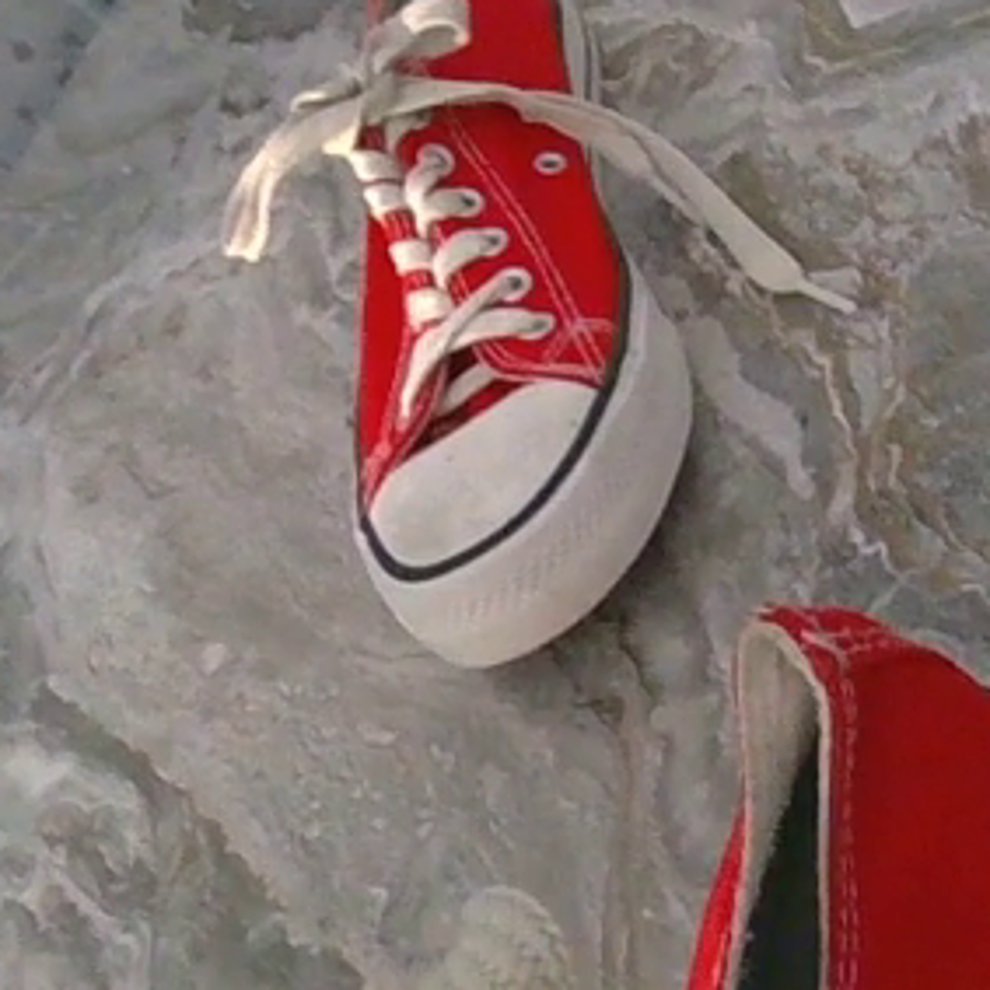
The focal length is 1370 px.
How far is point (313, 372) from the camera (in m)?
0.45
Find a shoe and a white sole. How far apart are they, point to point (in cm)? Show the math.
Shoe: at (526, 393), depth: about 30.6 cm
White sole: at (512, 599), depth: about 28.8 cm
Gap in the image plane: about 4.6 cm
Depth gap = 30.6 - 28.8 = 1.8 cm
Straight-line distance = sqrt(gap in the image plane^2 + depth gap^2) = sqrt(4.6^2 + 1.8^2) = 4.9 cm
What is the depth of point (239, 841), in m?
0.37
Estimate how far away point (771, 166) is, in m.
0.35
